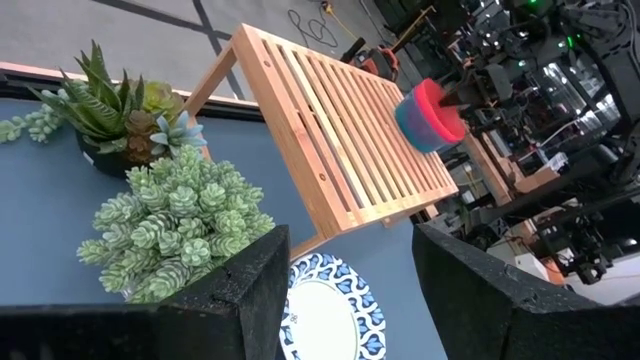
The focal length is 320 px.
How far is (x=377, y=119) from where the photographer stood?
1.628 feet

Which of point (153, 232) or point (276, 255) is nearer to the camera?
point (276, 255)

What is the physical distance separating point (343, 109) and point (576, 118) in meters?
4.13

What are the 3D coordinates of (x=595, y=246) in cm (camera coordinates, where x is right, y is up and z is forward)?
(141.3, -32.7, 166.1)

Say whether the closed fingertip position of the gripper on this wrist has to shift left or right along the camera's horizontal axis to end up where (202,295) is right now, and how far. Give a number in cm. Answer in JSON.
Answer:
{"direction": "left", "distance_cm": 3.3}

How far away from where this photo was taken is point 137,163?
32.2 centimetres

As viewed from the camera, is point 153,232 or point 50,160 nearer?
point 153,232

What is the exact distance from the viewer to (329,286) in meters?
0.47

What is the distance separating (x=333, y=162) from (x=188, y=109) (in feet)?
0.75

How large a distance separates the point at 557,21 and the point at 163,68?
1612 mm

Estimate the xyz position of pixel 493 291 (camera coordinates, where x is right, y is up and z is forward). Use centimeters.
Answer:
(3.4, -2.1, 6.4)

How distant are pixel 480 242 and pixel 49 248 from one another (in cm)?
74.4

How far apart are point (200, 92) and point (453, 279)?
0.42 meters

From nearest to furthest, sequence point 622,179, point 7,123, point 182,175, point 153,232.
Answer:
point 153,232, point 182,175, point 7,123, point 622,179

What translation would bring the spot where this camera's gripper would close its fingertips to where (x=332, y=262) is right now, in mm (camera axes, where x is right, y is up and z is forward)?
(3, -94, 355)

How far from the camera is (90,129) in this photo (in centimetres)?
28.1

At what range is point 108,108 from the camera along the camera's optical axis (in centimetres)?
27.6

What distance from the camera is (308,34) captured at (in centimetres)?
304.7

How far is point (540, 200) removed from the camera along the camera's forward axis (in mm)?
657

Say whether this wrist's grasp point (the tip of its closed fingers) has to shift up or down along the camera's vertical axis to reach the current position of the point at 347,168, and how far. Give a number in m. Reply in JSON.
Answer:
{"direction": "up", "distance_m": 0.036}

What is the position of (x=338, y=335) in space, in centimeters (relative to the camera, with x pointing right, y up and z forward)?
(2.1, -20.8, 44.1)

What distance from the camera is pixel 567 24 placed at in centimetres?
47.7

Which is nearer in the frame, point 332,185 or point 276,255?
point 276,255

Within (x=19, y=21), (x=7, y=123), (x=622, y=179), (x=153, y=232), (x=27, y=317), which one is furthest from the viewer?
(x=19, y=21)

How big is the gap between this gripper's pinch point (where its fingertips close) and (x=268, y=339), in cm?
4.4

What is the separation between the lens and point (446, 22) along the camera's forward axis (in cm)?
418.5

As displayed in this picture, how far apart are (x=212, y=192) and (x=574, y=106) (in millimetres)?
4391
